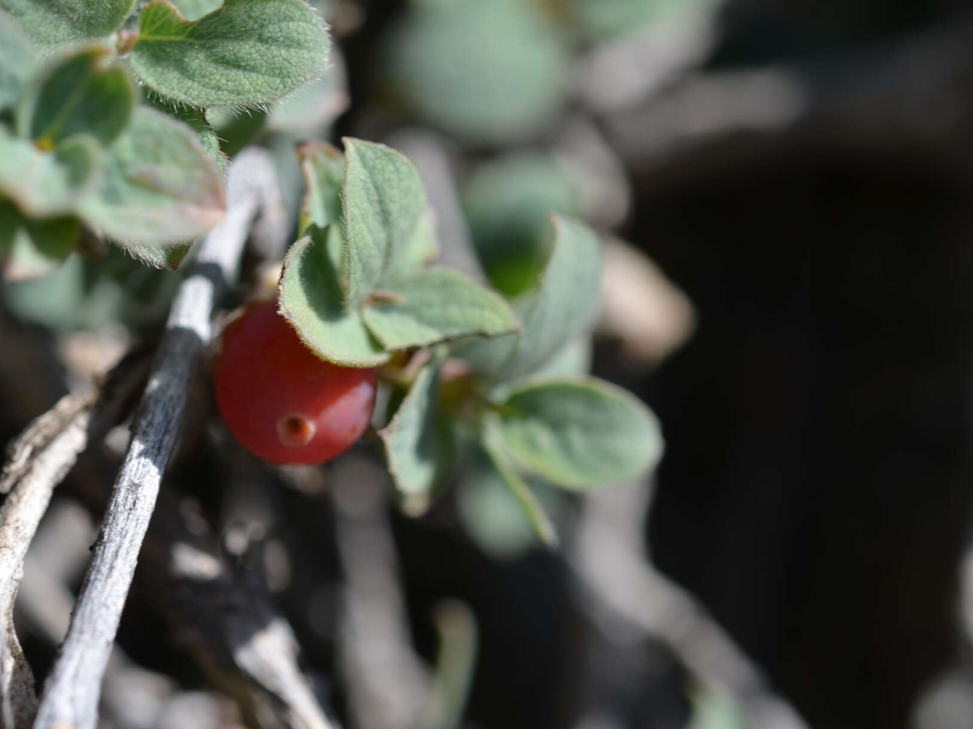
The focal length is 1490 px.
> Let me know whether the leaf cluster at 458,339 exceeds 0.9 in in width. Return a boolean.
false
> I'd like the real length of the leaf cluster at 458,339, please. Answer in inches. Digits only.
0.8
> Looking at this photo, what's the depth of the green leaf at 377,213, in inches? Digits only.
2.3
